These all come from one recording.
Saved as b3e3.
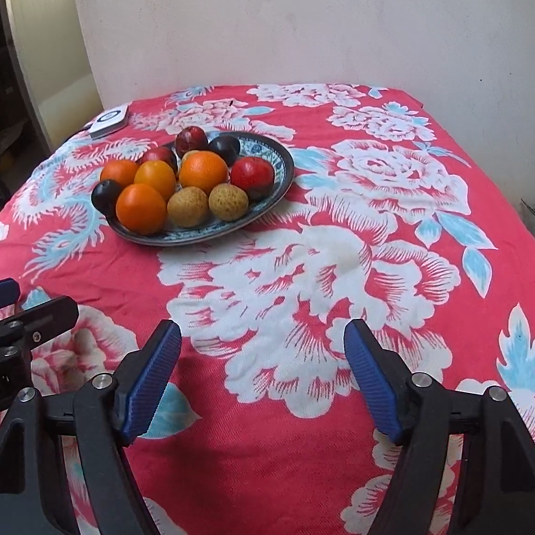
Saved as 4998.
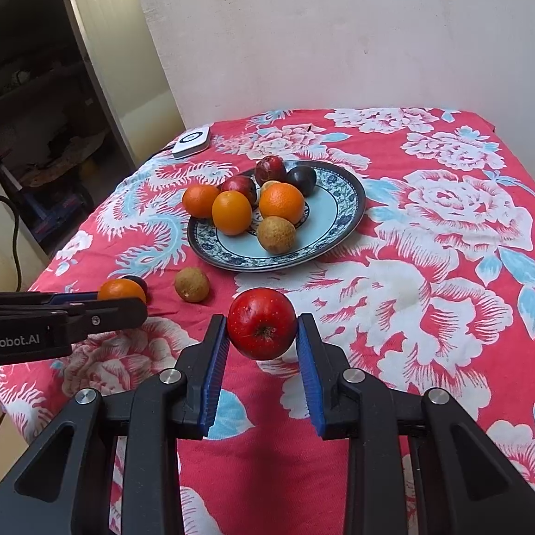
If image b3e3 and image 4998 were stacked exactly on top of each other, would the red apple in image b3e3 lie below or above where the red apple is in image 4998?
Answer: above
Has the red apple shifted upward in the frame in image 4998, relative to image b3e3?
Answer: no
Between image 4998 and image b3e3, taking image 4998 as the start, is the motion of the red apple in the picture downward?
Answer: no
